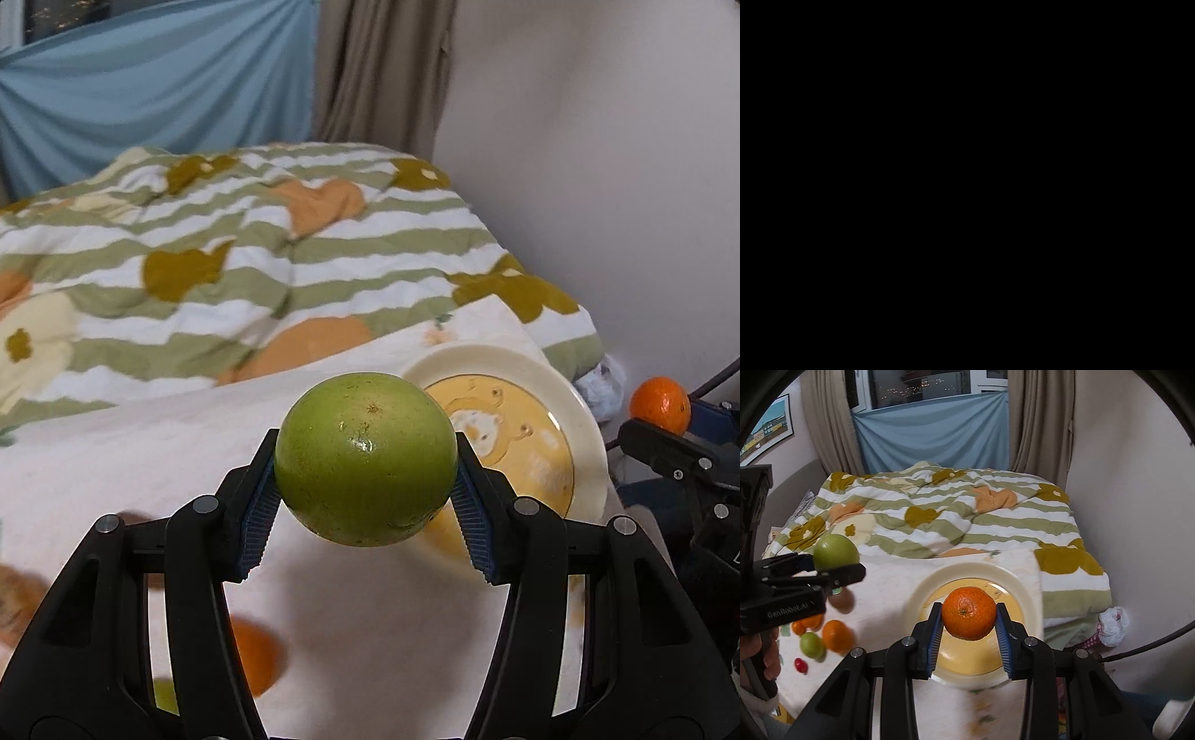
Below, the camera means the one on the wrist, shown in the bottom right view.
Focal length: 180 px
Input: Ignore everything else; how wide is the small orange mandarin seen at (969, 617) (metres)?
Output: Just about 0.034 m.
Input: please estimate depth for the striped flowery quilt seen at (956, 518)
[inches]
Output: The depth is 25.9 in.
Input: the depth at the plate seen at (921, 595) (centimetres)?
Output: The plate seen at (921, 595) sits about 27.1 cm away.
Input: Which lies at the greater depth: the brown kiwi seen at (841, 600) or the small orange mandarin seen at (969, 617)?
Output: Farther: the brown kiwi
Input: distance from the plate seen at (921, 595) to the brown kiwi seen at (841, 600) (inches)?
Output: It comes to 6.4 in.
